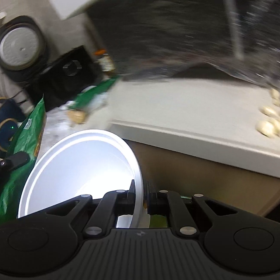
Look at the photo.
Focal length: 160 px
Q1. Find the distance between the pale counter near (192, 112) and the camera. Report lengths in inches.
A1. 11.0 in

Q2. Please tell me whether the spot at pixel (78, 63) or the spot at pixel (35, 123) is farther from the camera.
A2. The spot at pixel (78, 63)

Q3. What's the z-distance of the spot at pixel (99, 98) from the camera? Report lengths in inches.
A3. 17.1 in

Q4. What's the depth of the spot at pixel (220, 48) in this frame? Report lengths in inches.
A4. 9.0 in

